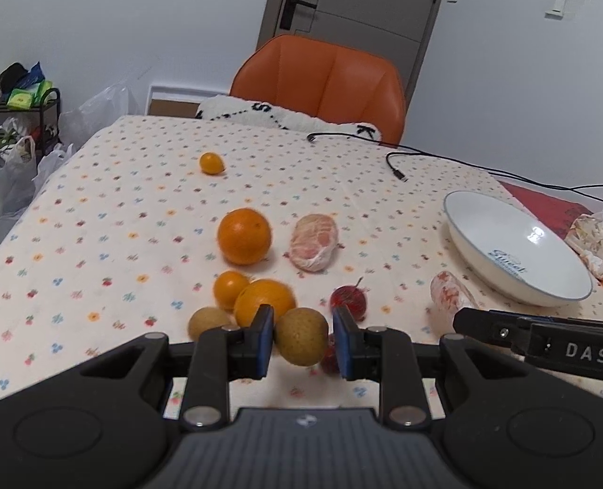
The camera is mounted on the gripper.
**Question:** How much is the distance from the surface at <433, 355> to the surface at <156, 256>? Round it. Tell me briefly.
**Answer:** I'd say 21 cm.

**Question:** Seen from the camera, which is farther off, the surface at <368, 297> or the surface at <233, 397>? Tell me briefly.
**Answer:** The surface at <368, 297> is the more distant one.

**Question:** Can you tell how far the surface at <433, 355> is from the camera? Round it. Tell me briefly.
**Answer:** Somewhere near 10 cm.

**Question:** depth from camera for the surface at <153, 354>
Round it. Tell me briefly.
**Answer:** Around 9 cm.

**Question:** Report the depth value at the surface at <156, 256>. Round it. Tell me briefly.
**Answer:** 25 cm or so.

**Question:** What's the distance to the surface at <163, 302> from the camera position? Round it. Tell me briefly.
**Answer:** Depth: 21 cm.

